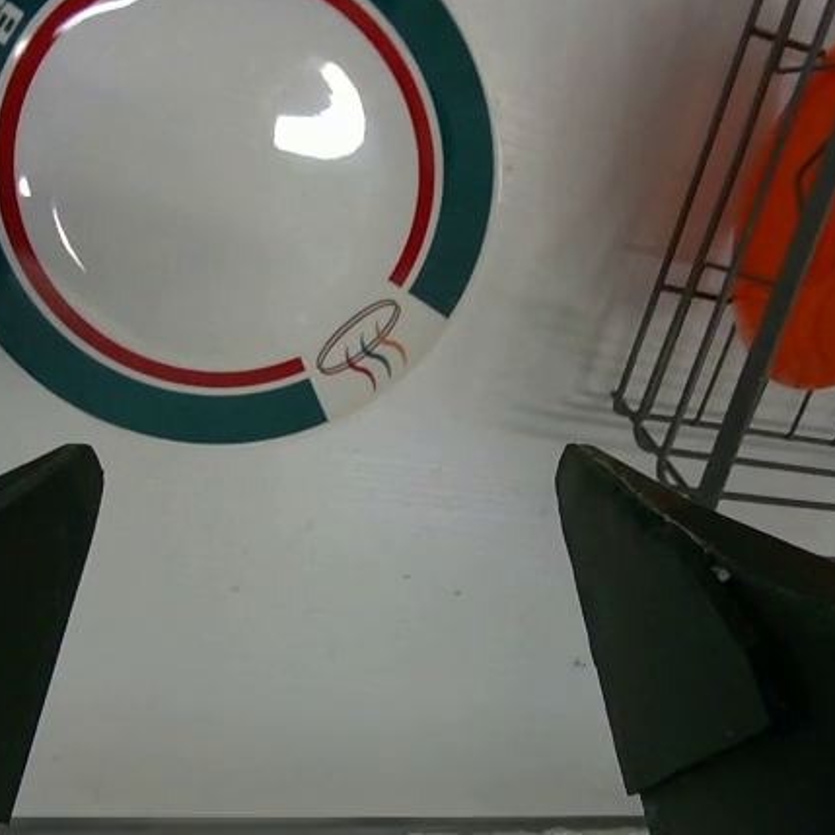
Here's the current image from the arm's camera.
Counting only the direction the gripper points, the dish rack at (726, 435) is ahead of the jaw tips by 7 cm.
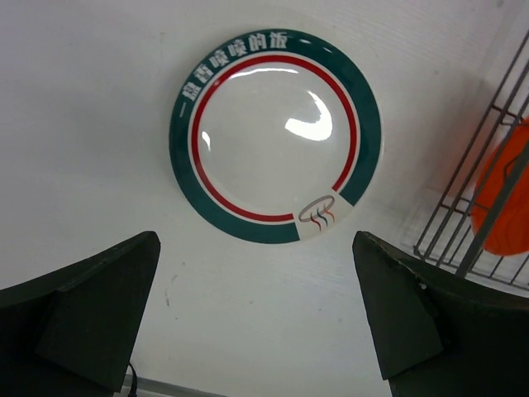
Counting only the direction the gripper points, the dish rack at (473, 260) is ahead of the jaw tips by 5 cm.
